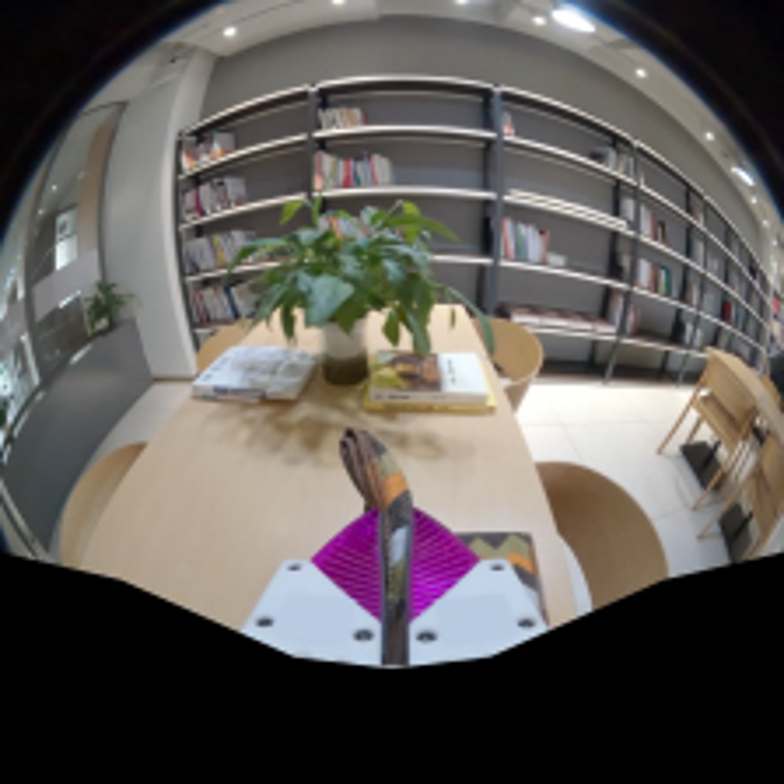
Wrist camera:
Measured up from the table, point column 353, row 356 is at 2.4 inches.
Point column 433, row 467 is 0.0 inches above the table.
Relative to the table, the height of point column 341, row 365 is 1.7 inches.
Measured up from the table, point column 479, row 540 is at 0.6 inches.
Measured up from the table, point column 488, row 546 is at 0.6 inches.
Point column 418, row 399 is 1.0 inches above the table.
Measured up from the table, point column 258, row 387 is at 1.3 inches.
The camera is 12.6 inches above the table.
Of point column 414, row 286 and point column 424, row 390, point column 414, row 286 is higher.
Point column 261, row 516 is 0.0 inches above the table.
